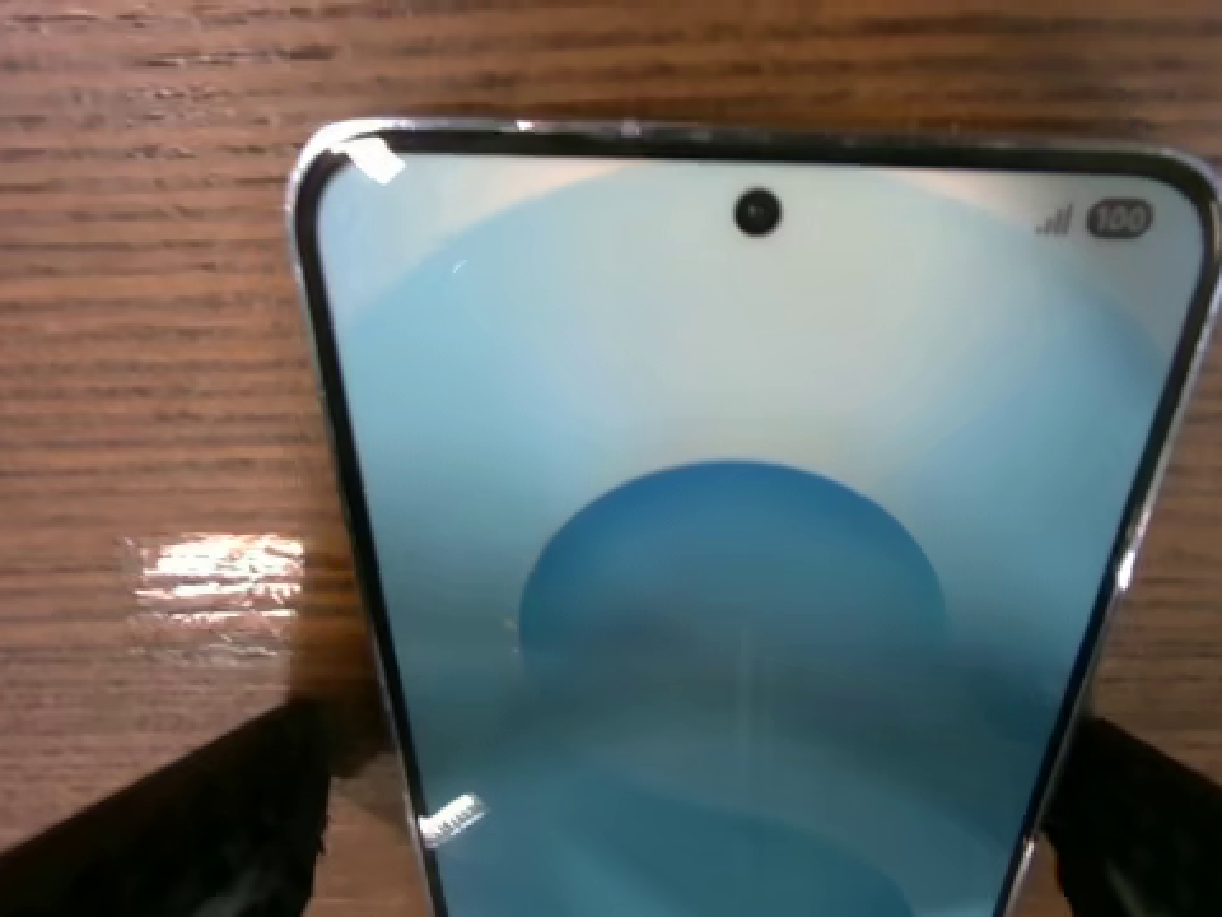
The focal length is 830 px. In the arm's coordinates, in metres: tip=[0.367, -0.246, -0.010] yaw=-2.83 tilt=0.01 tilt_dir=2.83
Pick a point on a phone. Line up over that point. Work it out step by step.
Phone: pixel (749, 510)
Going straight down, the gripper lands at: (691, 751)
Offset right in the image ~ 0.005 m
Offset up in the image ~ 0.036 m
Image right, in the arm's axes = (cos(yaw), sin(yaw)) = (cos(-2.83), sin(-2.83)) = (-0.952, -0.307)
Image up, in the arm's axes = (-sin(yaw), cos(yaw)) = (0.307, -0.952)
Move = offset right * image right + offset up * image up = 0.005 * (-0.952, -0.307) + 0.036 * (0.307, -0.952) = (0.006, -0.036) m
New position = tip + move = (0.367, -0.246) + (0.006, -0.036) = (0.373, -0.282) m
Distance to move = sqrt(0.006**2 + (-0.036)**2) = 0.036 m
Already lined up (within 0.02 m)? 0.036 >= 0.02, so no
